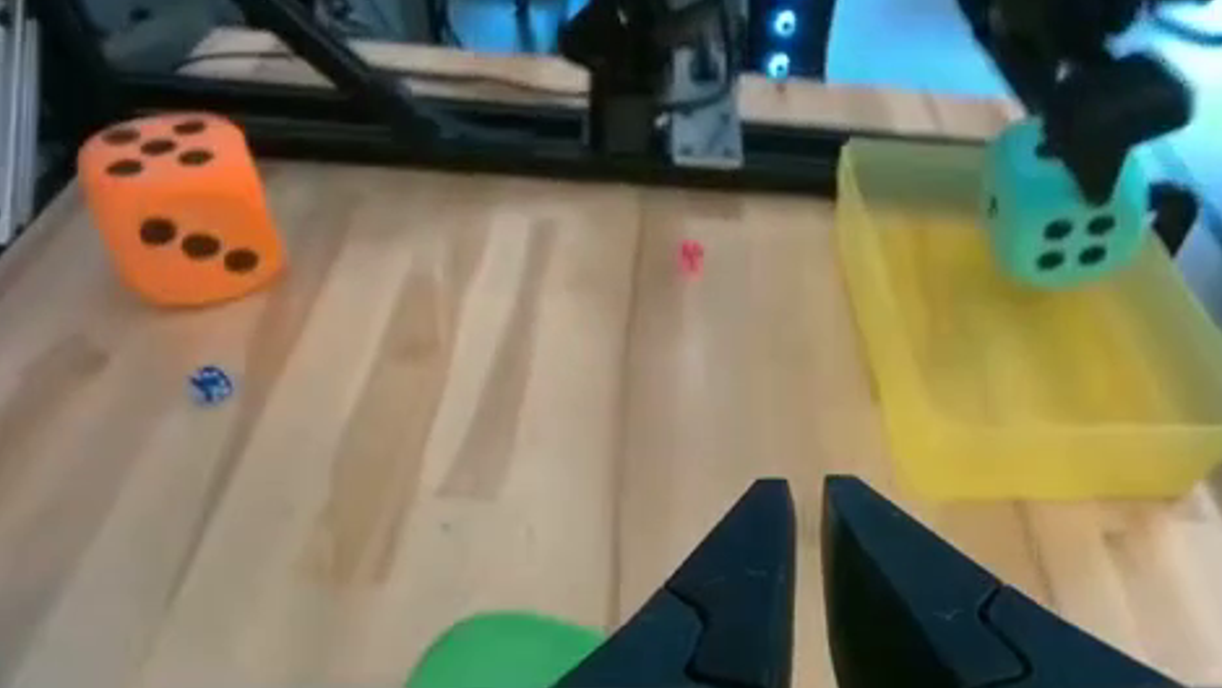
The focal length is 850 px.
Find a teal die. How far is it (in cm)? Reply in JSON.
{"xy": [1066, 241], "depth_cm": 49.8}
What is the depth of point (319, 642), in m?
0.356
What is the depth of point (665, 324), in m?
0.518
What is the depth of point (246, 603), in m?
0.364
